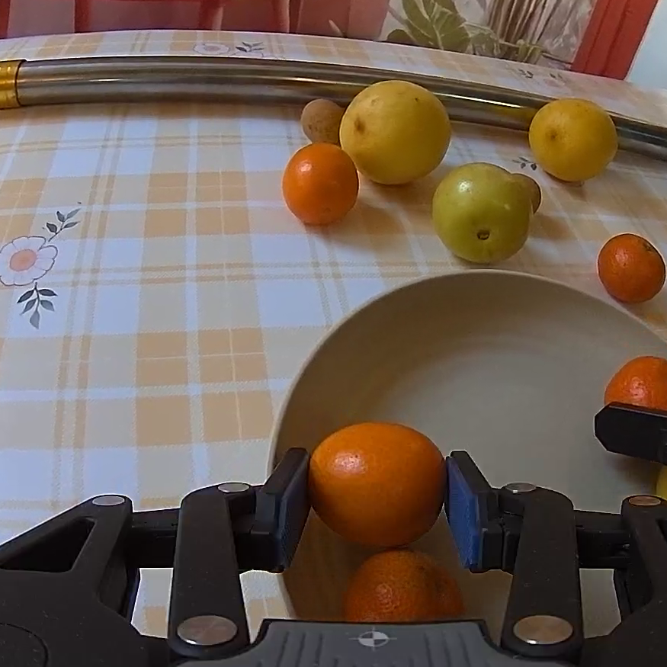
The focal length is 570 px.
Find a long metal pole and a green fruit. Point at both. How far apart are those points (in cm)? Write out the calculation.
Long metal pole: pixel (232, 77), depth ≈ 31.1 cm
Green fruit: pixel (482, 213), depth ≈ 24.9 cm
Offset across the image ≈ 16.5 cm
Depth offset = 31.1 − 24.9 = 6.2 cm
Distance = √(offset across the image² + depth offset²) = √(16.5² + 6.2²) = 17.6 cm
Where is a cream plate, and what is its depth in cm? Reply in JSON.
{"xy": [461, 289], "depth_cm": 22.6}
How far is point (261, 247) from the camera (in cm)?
25.3
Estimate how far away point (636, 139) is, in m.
0.390
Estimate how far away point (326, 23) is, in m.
0.692
